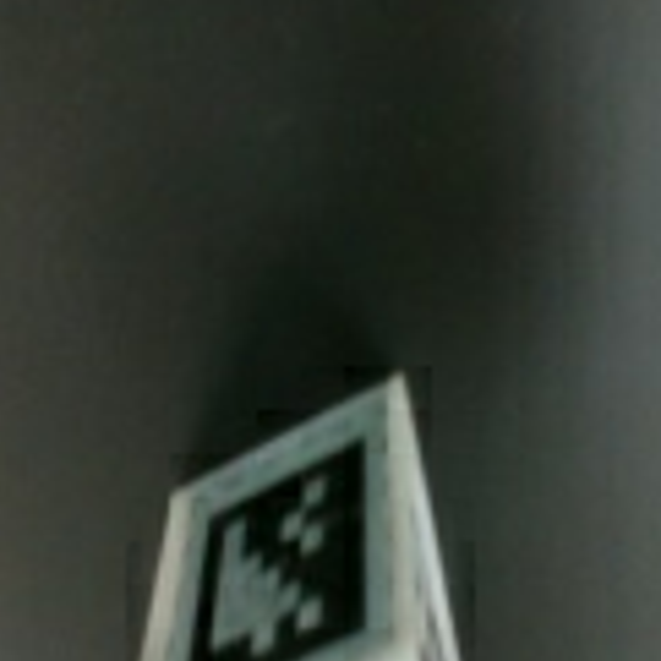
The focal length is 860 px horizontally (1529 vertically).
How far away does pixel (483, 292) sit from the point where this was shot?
Depth: 4.0 in.
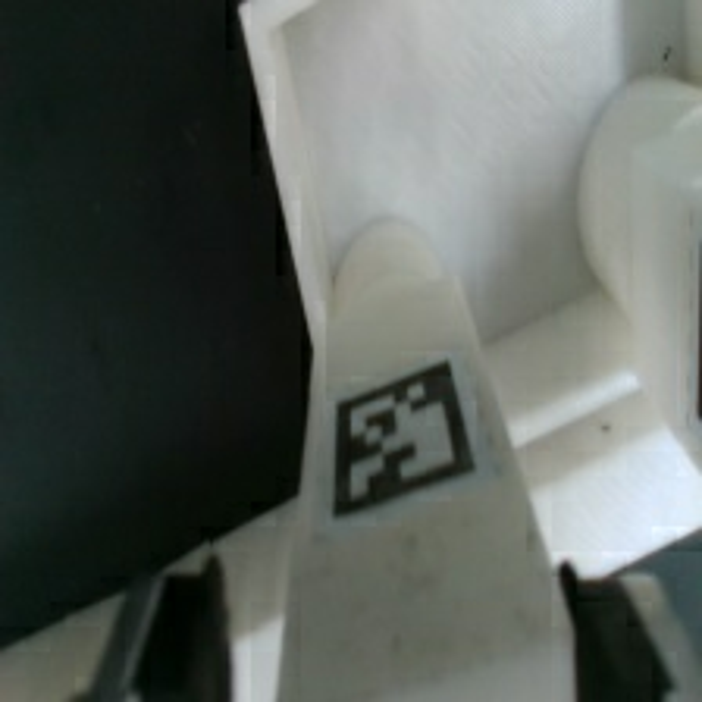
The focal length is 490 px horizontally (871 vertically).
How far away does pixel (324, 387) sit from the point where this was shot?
Depth: 3.7 in.
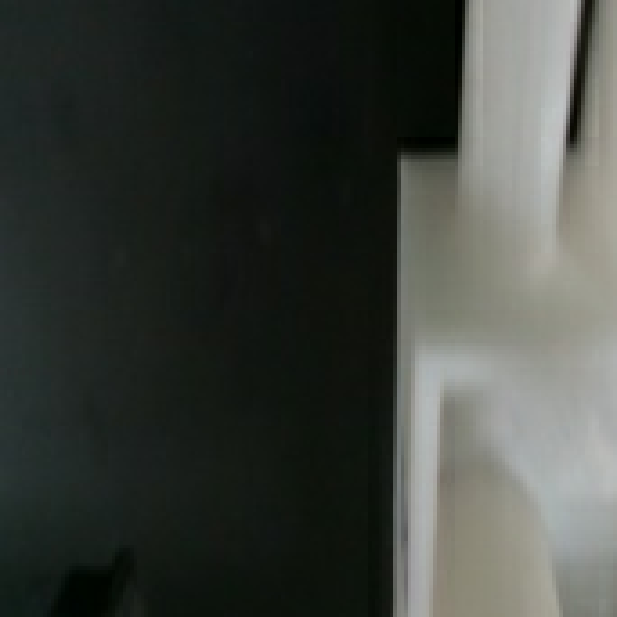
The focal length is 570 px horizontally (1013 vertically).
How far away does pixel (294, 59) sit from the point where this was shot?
Depth: 3.7 in.
